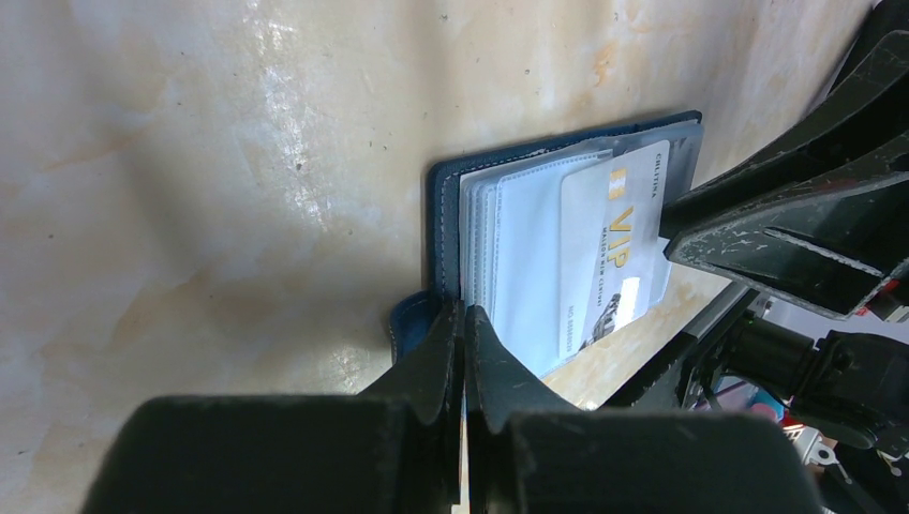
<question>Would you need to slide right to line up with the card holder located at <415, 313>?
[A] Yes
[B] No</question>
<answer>B</answer>
